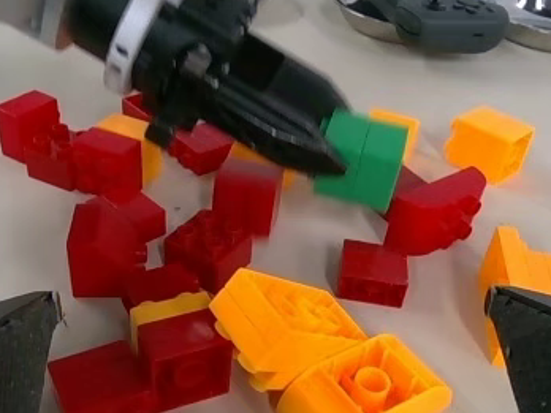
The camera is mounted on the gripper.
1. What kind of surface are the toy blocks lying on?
A plain, pale tabletop
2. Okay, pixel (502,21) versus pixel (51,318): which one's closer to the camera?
pixel (51,318)
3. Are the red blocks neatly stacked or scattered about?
Scattered about
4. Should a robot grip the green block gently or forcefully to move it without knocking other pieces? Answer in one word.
Gently
